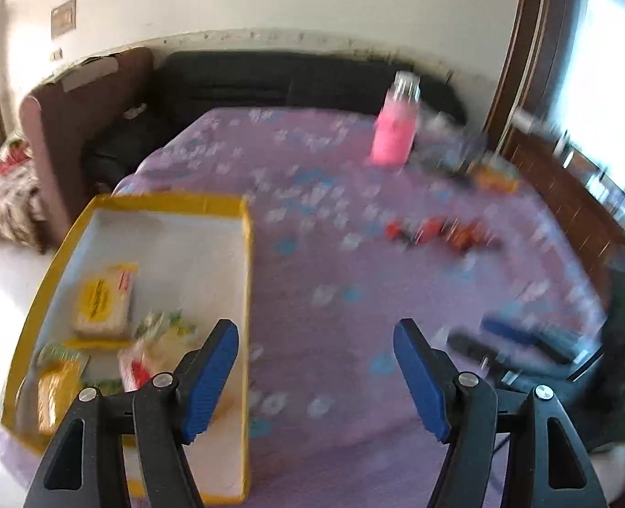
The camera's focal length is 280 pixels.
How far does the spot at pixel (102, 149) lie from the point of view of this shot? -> Roughly 38.7 in from the viewpoint.
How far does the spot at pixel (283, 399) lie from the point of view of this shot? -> Roughly 8.6 in from the viewpoint.
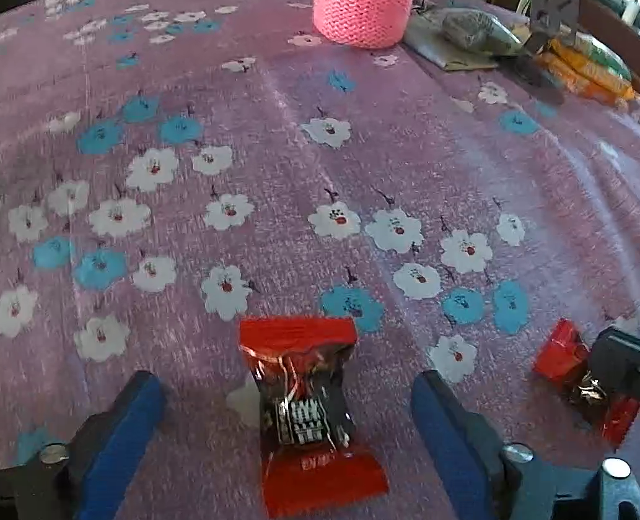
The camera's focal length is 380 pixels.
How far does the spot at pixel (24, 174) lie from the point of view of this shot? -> Roughly 5.4 in from the viewpoint.
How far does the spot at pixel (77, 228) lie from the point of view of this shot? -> Roughly 5.5 in from the viewpoint.
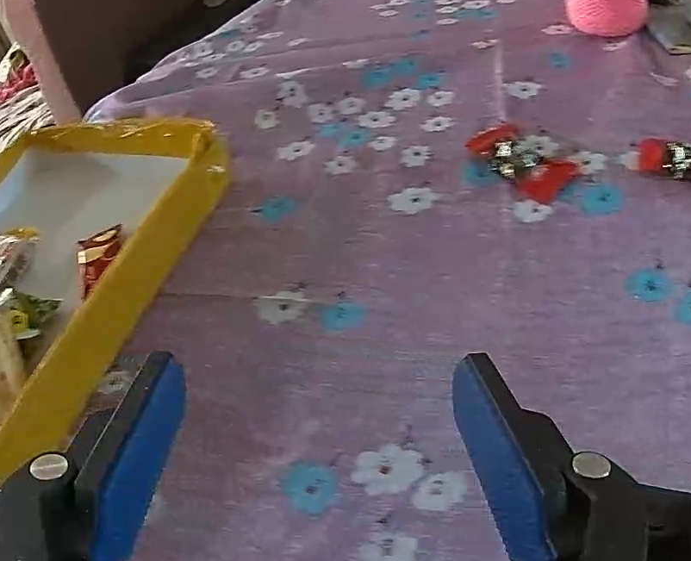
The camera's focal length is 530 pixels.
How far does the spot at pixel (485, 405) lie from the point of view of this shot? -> Roughly 3.7 in from the viewpoint.
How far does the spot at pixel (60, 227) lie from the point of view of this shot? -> Roughly 14.1 in from the viewpoint.
